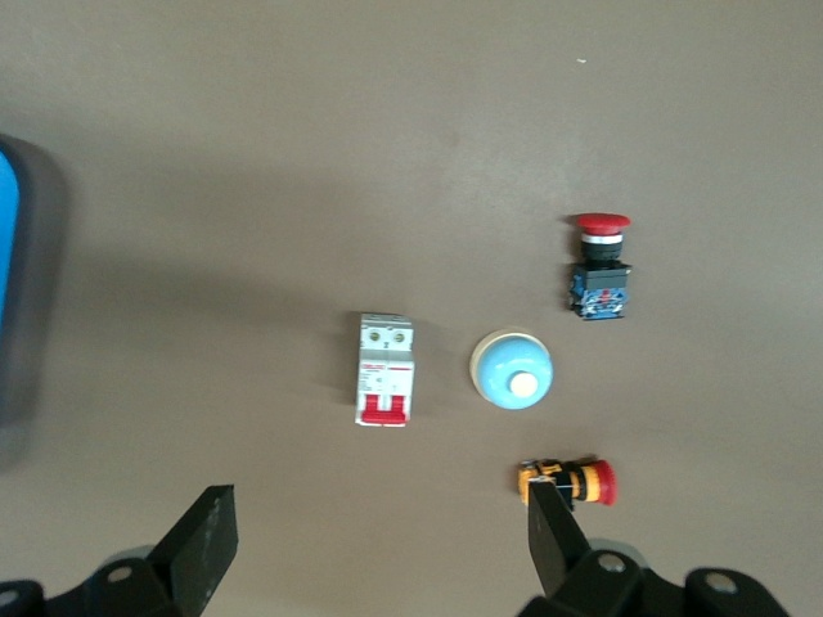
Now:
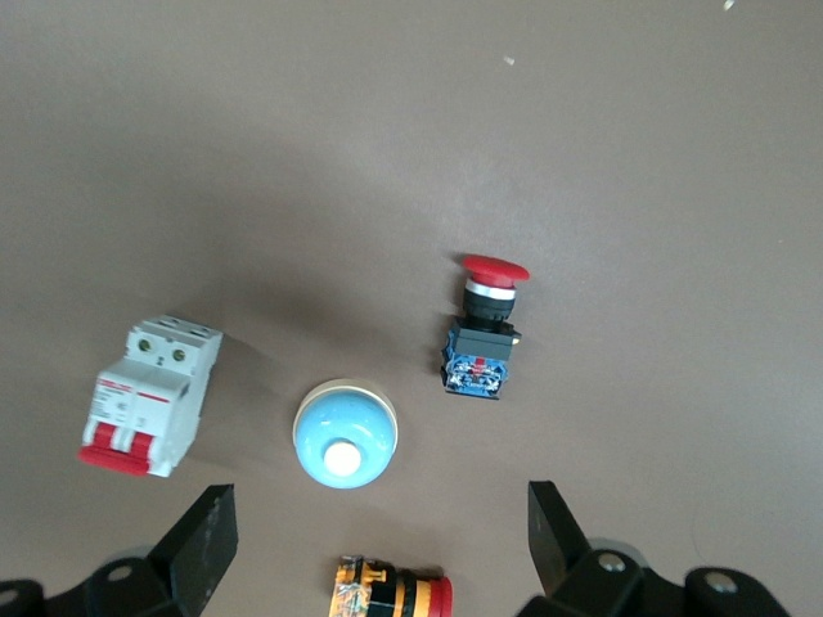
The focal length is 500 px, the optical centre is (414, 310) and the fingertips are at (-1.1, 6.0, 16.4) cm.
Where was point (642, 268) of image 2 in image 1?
[708, 193]
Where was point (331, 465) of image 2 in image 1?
[516, 392]
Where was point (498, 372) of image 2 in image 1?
[620, 297]
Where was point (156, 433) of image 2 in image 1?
[405, 394]
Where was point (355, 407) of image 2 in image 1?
[520, 347]
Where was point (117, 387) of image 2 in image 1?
[374, 367]
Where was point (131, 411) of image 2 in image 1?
[386, 382]
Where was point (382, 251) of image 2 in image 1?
[511, 228]
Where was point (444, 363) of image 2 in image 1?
[575, 300]
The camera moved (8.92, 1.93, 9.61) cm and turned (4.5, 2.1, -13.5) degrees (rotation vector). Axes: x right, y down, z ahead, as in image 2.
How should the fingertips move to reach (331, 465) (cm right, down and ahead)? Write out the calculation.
Match in image 1: (516, 392)
Lens distortion: small
With the camera's turn undone = (516, 392) rotated by (-4.5, -2.1, 13.5) degrees = (472, 452)
Disparity in x = 472 - 331 = 141 px
Pixels from centre = 472 - 414 = 58 px
Depth = (focal length · move right - pixels from centre · move ahead) / disparity = (500 · 8.92 - 58 · 9.61) / 141 = (4460 - 557.38) / 141 = 3902.62 / 141 = 27.7 cm
Right of the camera = (x - centre x) · depth / focal length = (331 - 414) · 27.7 / 500 = -4.6 cm
Down from the camera = (y - centre y) · depth / focal length = (465 - 310) · 27.7 / 500 = 8.6 cm
From the fingertips = (right, down, depth) - fingertips = (-4.6, 8.6, 27.7) - (-1.1, 6.0, 16.4) = (-3.5, 2.6, 11.3) cm
Between the fingers? no
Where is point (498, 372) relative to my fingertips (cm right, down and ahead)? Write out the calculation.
Match in image 1: (620, 297)
Lens distortion: small
With the camera's turn undone = (620, 297) rotated by (-4.5, -2.1, 13.5) degrees = (593, 382)
Disparity in x = 593 - 498 = 95 px
Pixels from centre = 593 - 414 = 179 px
Depth = (focal length · move right - pixels from centre · move ahead) / disparity = (500 · 8.92 - 179 · 9.61) / 95 = (4460 - 1720.19) / 95 = 2739.81 / 95 = 28.8 cm
Right of the camera = (x - centre x) · depth / focal length = (498 - 414) · 28.8 / 500 = 4.8 cm
Down from the camera = (y - centre y) · depth / focal length = (372 - 310) · 28.8 / 500 = 3.6 cm
From the fingertips = (right, down, depth) - fingertips = (4.8, 3.6, 28.8) - (-1.1, 6.0, 16.4) = (5.9, -2.4, 12.4) cm
Between the fingers? no
